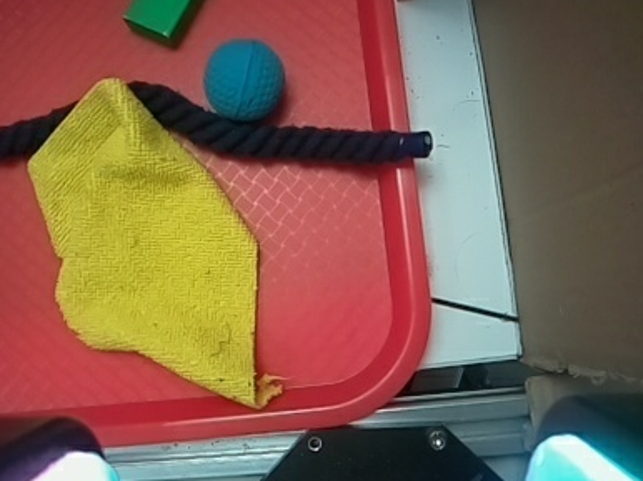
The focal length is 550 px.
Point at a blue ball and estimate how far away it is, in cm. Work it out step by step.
Position in the image: (245, 79)
Opposite edges: (204, 79), (284, 79)
Size in the image = 284 − 204 = 80 px
Physical size ≈ 3.9 cm
Distance from the camera = focal length × physical size / size in the image = 550 × 3.9 / 80 = 26.8 cm
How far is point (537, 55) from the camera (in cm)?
23.2
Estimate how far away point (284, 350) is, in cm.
28.3
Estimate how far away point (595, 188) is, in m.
0.20
